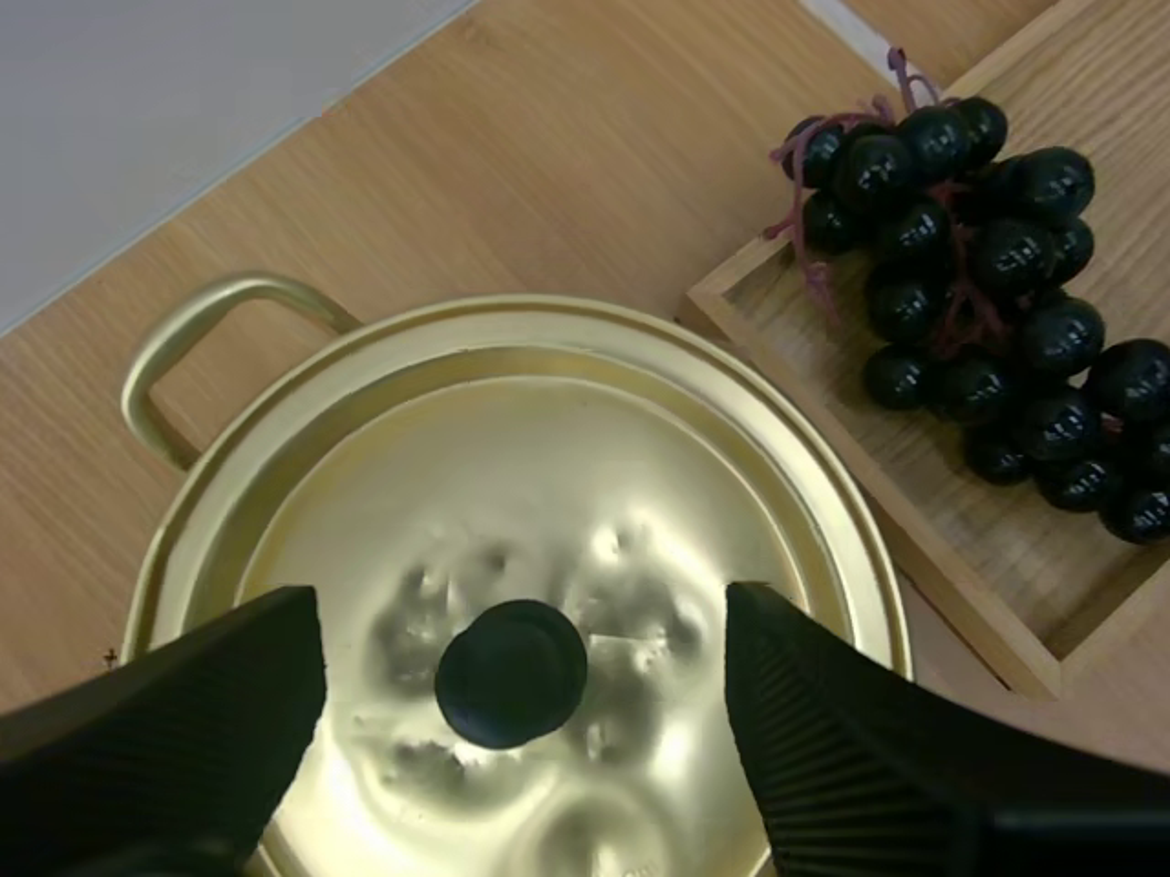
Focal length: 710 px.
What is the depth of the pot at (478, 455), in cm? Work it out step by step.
Real span ≈ 16.5 cm
Opposite edges: (141, 575), (891, 575)
Span in pixels = 891 - 141 = 750 px
Distance from the camera = focal length · real span / span in pixels = 710 · 16.5 / 750 = 15.6 cm
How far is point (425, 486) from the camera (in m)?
0.163
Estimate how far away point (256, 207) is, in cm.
25.5
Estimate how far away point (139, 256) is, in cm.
25.1
